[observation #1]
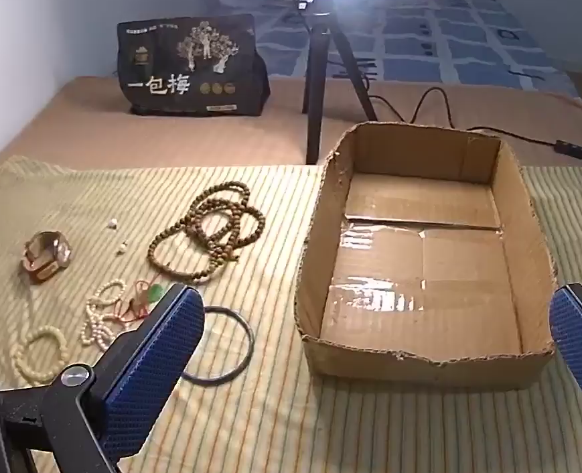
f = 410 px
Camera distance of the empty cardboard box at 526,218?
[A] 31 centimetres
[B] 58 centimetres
A
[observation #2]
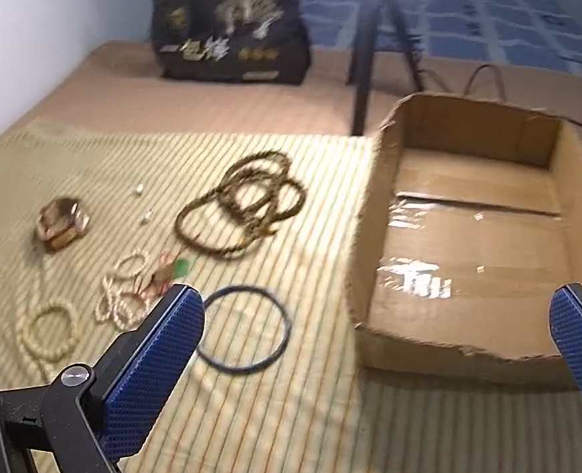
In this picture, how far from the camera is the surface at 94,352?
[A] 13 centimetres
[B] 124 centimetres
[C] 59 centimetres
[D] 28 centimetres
D
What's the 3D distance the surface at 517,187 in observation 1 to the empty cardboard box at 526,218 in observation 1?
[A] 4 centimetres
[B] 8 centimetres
A
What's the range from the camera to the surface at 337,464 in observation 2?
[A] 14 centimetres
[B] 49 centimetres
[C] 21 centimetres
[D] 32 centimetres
C
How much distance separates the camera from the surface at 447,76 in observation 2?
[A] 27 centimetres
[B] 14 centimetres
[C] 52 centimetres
C
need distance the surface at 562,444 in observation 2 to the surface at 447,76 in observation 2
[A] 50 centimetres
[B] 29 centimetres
A
